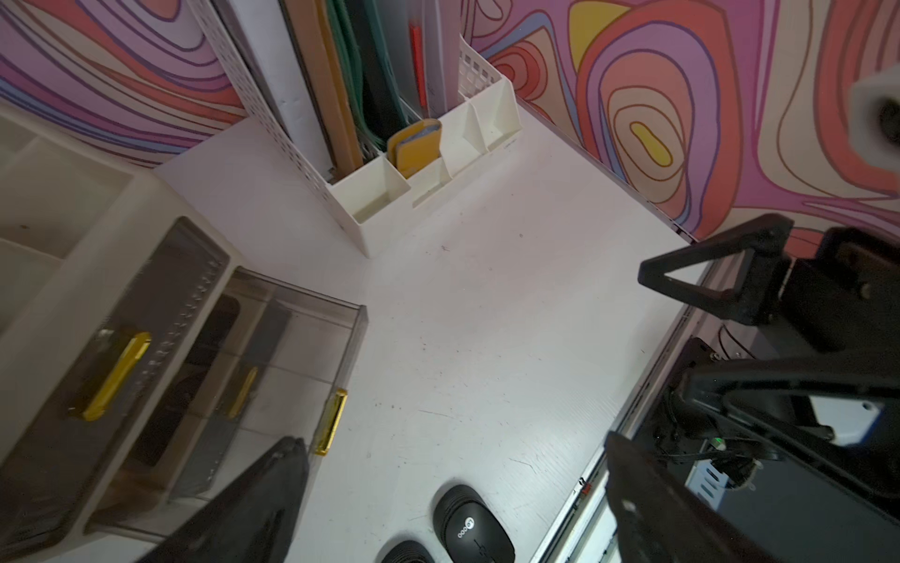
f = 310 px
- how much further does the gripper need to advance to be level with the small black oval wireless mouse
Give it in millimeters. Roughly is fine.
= 120
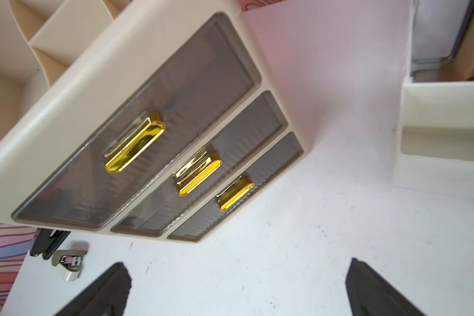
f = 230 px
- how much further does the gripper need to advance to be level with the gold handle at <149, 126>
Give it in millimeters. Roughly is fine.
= 90
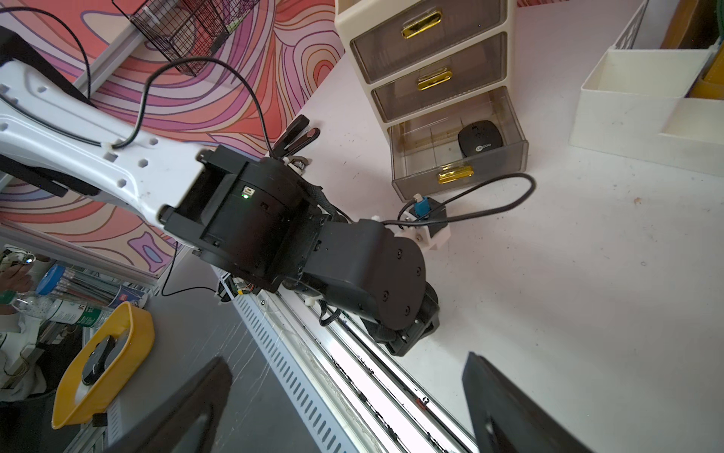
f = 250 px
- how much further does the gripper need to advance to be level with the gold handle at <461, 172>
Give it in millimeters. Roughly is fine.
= 322
